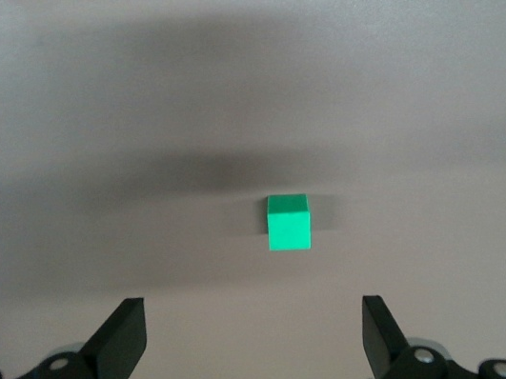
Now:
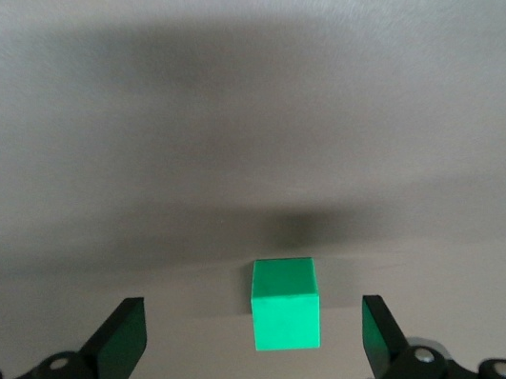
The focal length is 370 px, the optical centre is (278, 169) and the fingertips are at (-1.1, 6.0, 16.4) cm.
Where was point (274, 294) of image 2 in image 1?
[281, 212]
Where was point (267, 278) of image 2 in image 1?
[276, 203]
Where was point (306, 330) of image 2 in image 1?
[301, 237]
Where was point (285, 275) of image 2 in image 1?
[288, 203]
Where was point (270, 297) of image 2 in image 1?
[278, 213]
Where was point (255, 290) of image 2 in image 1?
[269, 211]
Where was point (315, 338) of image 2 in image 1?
[307, 242]
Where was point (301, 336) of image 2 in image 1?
[298, 241]
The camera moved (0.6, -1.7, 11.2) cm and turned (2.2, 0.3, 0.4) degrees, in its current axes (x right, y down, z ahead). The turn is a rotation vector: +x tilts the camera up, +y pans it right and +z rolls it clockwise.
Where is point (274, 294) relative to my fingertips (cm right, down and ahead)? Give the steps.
Match in image 1: (281, 212)
Lens distortion: small
Corrected for the turn = (281, 212) rotated by (-2.2, -0.3, -0.4) degrees = (279, 226)
Disparity in y = 226 - 294 = -68 px
Pixels from centre = 226 - 169 = 57 px
Depth = (focal length * move down - pixels from centre * move ahead) / disparity = (370 * (-1.7) - 57 * 11.2) / (-68) = (-629 - 638.4) / (-68) = -1267.4 / (-68) = 18.6 cm
Right of the camera = (x - centre x) * depth / focal length = (274 - 278) * 18.6 / 370 = -0.2 cm
Down from the camera = (y - centre y) * depth / focal length = (294 - 169) * 18.6 / 370 = 6.3 cm
Offset = (right, down, depth) - fingertips = (-0.2, 6.3, 18.6) - (-1.1, 6.0, 16.4) = (0.9, 0.3, 2.2) cm
Between the fingers? no
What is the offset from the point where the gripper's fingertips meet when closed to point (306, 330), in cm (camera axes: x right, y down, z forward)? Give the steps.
Match in image 1: (301, 237)
Lens distortion: small
Corrected for the turn = (301, 237) rotated by (-2.2, -0.3, -0.4) degrees = (300, 252)
Disparity in y = 252 - 330 = -78 px
Pixels from centre = 252 - 169 = 83 px
Depth = (focal length * move down - pixels from centre * move ahead) / disparity = (370 * (-1.7) - 83 * 11.2) / (-78) = (-629 - 929.6) / (-78) = -1558.6 / (-78) = 20.0 cm
Right of the camera = (x - centre x) * depth / focal length = (306 - 278) * 20.0 / 370 = 1.5 cm
Down from the camera = (y - centre y) * depth / focal length = (330 - 169) * 20.0 / 370 = 8.7 cm
Offset = (right, down, depth) - fingertips = (1.5, 8.7, 20.0) - (-1.1, 6.0, 16.4) = (2.6, 2.7, 3.6) cm
Between the fingers? no
